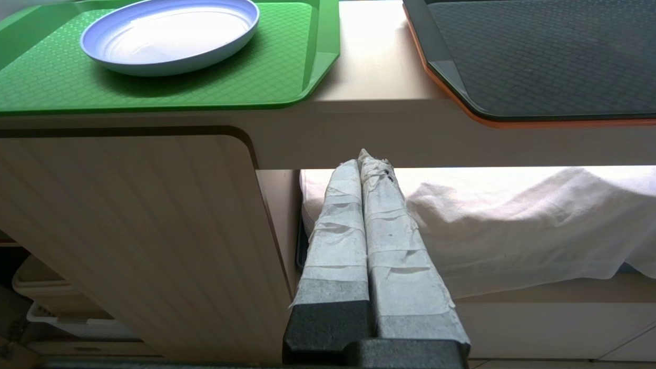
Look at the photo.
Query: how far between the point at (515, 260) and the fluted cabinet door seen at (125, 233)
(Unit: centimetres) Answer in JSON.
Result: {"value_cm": 68.8}
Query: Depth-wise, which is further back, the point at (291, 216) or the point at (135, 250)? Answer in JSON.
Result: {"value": "point at (291, 216)"}
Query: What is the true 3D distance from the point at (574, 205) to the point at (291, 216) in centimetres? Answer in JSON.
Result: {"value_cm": 50.1}
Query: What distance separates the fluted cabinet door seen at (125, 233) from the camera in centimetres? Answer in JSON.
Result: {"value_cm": 49.8}
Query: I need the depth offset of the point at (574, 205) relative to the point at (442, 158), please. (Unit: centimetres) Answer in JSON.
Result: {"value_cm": 21.1}
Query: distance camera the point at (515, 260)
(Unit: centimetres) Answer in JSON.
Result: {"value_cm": 65.8}
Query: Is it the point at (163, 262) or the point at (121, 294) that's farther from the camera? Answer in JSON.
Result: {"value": "point at (121, 294)"}
